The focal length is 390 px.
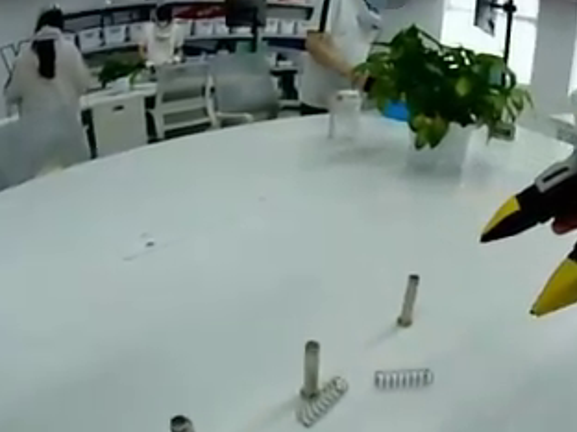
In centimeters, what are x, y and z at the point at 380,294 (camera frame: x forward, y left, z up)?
(43.1, -10.4, -8.9)

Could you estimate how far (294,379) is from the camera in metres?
0.32

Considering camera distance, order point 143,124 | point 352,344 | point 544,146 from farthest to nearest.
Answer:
point 143,124
point 544,146
point 352,344

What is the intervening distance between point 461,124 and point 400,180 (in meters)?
0.19

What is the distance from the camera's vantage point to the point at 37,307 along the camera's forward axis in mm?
411

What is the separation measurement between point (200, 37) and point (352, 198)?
17.882ft

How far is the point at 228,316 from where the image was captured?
0.40 metres

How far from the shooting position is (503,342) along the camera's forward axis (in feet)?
1.15

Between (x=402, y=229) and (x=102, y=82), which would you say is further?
(x=102, y=82)

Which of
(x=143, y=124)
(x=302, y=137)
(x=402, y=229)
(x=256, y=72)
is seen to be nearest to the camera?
(x=402, y=229)

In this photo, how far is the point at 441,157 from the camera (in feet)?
2.77

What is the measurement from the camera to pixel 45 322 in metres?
0.39

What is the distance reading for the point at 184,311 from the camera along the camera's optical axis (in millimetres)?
408

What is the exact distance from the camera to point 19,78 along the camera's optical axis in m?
1.89

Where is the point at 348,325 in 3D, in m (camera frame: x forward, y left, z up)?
(0.382, -0.060, -0.111)

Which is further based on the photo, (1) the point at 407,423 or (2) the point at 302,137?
(2) the point at 302,137

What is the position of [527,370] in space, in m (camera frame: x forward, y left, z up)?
(0.311, -0.236, -0.146)

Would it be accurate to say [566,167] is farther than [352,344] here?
No

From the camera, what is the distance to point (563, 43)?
405.2cm

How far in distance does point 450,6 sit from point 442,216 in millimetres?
6142

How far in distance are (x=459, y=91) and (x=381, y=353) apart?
601 millimetres

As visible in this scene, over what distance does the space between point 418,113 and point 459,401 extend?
63.3 cm

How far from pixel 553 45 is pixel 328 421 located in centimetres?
591.9
